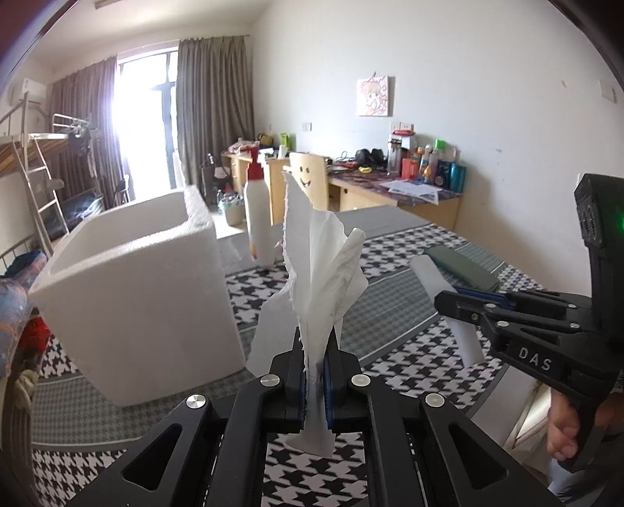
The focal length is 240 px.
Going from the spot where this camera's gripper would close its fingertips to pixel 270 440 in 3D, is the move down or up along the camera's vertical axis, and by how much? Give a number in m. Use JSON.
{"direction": "down", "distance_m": 0.114}

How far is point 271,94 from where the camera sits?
8.024ft

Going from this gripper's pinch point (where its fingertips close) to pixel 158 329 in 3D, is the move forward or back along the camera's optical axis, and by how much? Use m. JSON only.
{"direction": "forward", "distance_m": 0.026}

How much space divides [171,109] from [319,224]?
398.8 cm

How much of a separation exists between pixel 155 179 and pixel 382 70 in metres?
3.386

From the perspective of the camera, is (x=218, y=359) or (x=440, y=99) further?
(x=440, y=99)

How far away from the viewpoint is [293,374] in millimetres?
84

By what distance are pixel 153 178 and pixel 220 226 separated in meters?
1.705

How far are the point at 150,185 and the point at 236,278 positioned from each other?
3.716 m

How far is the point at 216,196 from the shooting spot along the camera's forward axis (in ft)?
9.750

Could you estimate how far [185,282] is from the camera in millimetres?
154

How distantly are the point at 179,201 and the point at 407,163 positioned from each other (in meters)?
1.220

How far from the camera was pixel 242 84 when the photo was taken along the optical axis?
2.734m

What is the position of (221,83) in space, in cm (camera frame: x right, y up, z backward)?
(-138.6, 281.8, -257.4)

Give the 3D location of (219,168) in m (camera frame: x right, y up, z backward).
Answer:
(-1.245, 1.369, -2.798)

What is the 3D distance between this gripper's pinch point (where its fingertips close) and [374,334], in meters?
0.175

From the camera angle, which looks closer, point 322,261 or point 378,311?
point 322,261

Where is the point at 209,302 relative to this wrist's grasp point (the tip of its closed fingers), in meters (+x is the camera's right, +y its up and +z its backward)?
(-0.081, 0.011, -0.042)

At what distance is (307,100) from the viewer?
190.2cm

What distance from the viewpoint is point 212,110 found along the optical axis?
108.33 inches

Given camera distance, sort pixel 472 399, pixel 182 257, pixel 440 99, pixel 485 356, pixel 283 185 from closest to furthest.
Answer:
pixel 182 257, pixel 472 399, pixel 485 356, pixel 440 99, pixel 283 185

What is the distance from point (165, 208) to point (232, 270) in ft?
0.570

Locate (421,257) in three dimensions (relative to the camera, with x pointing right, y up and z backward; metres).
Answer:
(0.097, 0.012, -0.202)

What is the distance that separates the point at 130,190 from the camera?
8.789 ft

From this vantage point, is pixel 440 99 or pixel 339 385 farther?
pixel 440 99

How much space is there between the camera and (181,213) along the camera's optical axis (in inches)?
10.26

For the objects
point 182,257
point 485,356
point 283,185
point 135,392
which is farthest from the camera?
point 283,185
